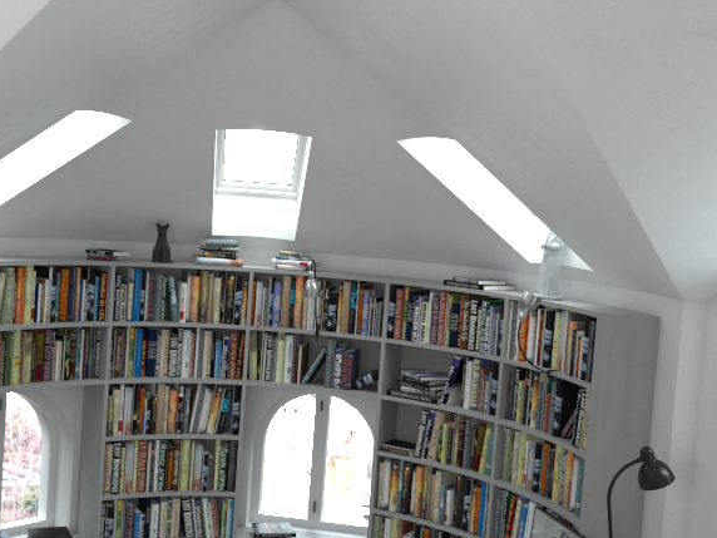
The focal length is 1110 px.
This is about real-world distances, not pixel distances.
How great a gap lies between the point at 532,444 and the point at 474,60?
3.27 meters

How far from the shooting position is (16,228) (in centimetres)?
691

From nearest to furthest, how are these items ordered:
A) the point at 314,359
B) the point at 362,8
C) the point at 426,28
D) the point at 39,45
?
the point at 39,45 → the point at 426,28 → the point at 362,8 → the point at 314,359

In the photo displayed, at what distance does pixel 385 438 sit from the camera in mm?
7544

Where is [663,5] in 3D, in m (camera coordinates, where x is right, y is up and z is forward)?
(0.87, 0.75, 3.20)

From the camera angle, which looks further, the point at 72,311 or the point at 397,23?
the point at 72,311

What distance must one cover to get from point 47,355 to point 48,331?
0.15 metres

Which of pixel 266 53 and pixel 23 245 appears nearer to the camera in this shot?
pixel 266 53

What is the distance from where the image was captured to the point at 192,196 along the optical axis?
717 centimetres

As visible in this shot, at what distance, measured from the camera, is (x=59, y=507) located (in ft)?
24.8

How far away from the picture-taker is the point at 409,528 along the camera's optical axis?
752 centimetres

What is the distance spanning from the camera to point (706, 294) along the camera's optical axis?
561 centimetres

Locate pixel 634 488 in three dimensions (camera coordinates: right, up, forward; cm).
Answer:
(150, -119, 606)

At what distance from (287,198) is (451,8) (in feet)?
13.4

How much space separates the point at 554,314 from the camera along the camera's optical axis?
21.4 ft

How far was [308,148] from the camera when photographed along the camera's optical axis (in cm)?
682

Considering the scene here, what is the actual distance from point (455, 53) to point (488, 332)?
119 inches

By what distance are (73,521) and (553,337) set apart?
11.4 feet

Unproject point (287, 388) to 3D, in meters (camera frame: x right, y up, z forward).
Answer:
(-0.48, -0.81, 7.55)

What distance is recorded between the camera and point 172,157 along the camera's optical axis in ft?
22.0

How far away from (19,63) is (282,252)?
3.83 metres

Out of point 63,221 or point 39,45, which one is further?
point 63,221

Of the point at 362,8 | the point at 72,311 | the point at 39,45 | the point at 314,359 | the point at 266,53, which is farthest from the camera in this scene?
the point at 314,359
